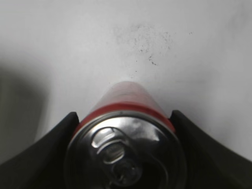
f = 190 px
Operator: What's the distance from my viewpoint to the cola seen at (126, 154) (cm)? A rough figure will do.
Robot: 8
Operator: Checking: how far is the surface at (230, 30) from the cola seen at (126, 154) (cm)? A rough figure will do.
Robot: 19
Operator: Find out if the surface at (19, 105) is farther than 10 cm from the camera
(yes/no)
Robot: Yes
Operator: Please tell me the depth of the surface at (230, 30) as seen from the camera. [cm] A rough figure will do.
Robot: 21
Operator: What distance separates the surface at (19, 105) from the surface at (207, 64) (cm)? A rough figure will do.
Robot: 22
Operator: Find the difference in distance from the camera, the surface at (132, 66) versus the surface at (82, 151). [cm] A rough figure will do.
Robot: 13
